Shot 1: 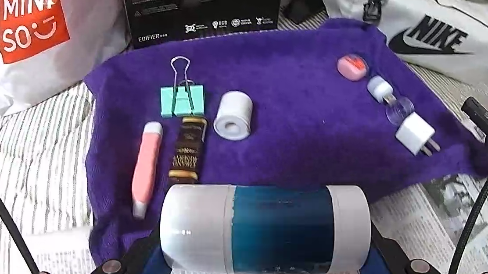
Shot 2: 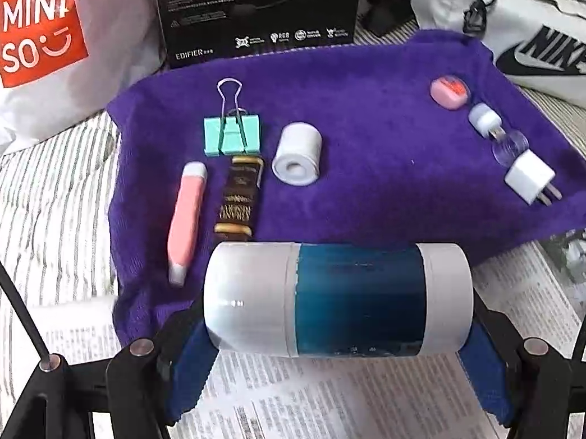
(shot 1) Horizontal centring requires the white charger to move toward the left.
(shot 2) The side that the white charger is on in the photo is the right.
